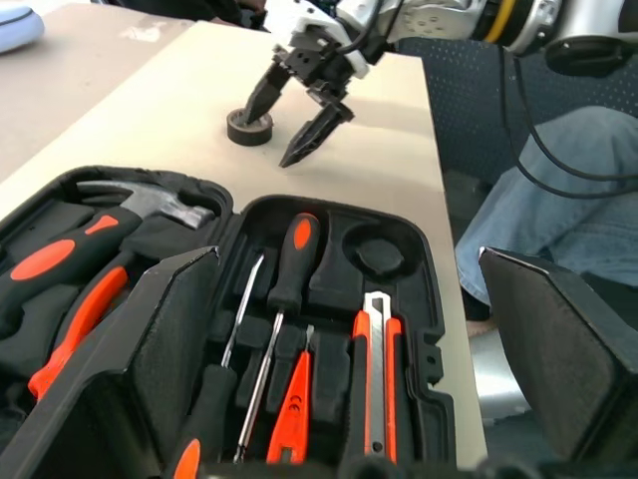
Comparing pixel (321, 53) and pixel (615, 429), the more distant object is pixel (321, 53).
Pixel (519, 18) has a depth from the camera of 33.0 centimeters.
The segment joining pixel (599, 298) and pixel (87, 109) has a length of 46.8 centimeters.
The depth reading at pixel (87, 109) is 40.6 centimeters.
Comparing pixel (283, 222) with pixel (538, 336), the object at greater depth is pixel (283, 222).
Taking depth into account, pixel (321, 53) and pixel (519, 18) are 17.1 centimeters apart.
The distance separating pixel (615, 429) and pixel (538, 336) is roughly 1.9 centimeters.
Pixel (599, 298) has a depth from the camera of 6.9 centimeters.
